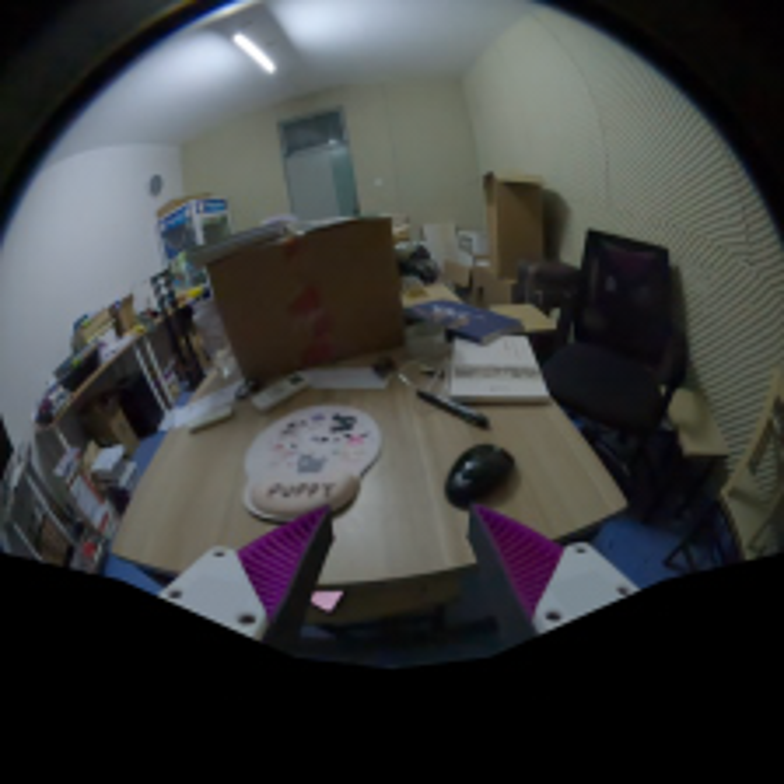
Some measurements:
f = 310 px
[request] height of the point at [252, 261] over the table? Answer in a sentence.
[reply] Its height is 28.0cm.
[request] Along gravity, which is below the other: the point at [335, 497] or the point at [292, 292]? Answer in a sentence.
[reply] It's the point at [335, 497].
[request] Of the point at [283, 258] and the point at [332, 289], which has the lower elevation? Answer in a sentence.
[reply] It's the point at [332, 289].
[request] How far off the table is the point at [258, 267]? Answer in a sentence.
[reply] It's 26.3cm up.
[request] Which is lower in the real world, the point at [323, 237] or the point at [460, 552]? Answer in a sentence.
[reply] It's the point at [460, 552].
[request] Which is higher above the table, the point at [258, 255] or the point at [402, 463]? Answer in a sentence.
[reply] It's the point at [258, 255].
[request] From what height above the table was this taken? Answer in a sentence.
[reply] It's 31.5cm up.
